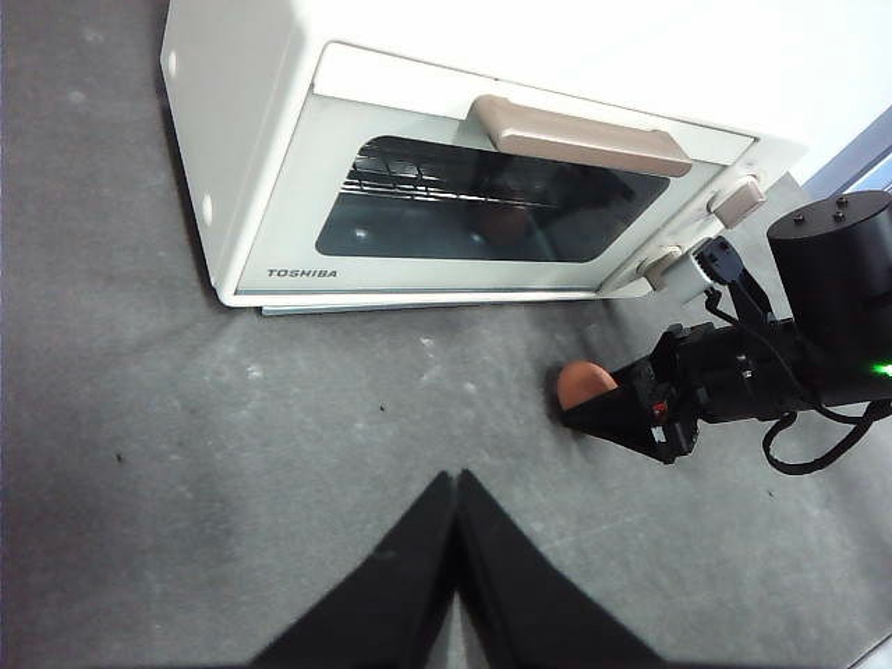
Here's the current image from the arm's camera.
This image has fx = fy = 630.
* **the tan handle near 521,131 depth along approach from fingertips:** 0.186 metres.
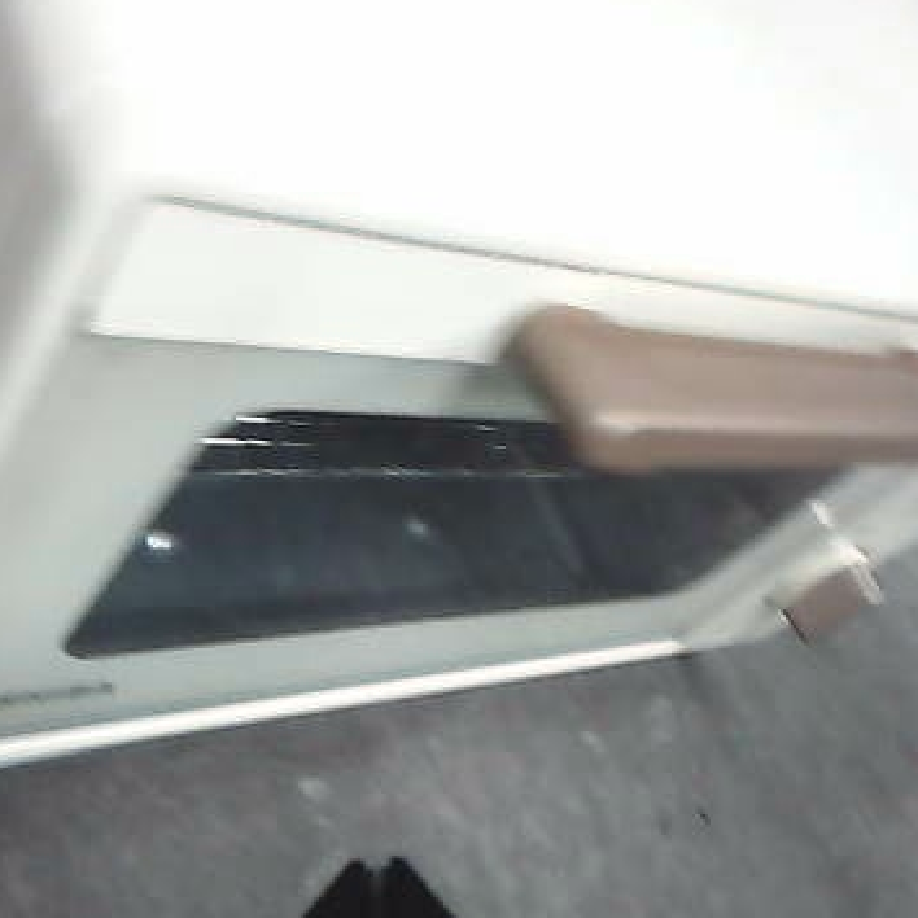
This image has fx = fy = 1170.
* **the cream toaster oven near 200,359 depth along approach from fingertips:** 0.071 metres.
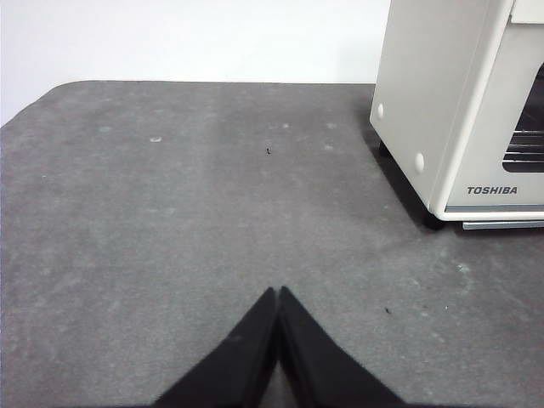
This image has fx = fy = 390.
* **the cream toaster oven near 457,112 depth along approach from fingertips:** 0.178 metres.
